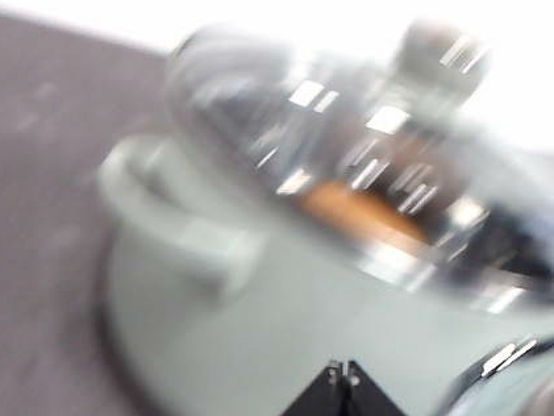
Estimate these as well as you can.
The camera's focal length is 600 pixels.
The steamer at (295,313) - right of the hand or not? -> No.
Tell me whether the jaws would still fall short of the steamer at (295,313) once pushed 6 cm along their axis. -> Yes.
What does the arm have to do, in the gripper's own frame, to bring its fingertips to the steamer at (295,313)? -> Left 1.8 cm / down 2.6 cm / forward 8.9 cm.
